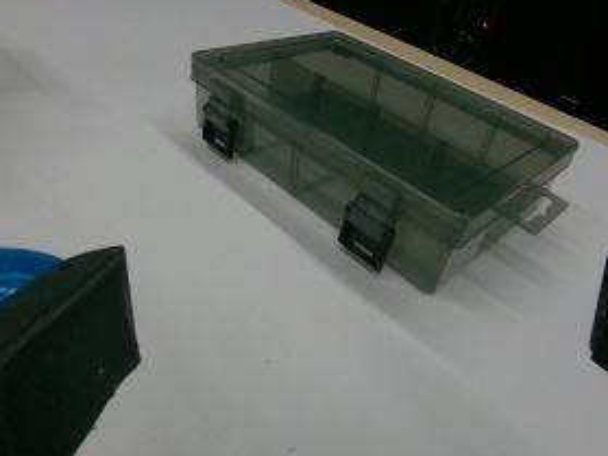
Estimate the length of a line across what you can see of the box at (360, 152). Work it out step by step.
True size: about 21.1 cm
Endpoints: (193, 76), (536, 232)
Apparent size = sqrt((536 - 193)^2 + (232 - 76)^2) = 377 px
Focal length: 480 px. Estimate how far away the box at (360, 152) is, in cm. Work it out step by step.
Distance from the camera = focal length * true size / apparent size = 480 * 21.1 / 377 = 26.9 cm
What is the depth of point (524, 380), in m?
0.20
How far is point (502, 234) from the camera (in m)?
0.26
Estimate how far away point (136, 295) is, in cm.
20.0
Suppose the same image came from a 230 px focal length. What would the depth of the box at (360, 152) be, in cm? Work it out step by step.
Distance from the camera = focal length * true size / apparent size = 230 * 21.1 / 377 = 12.9 cm
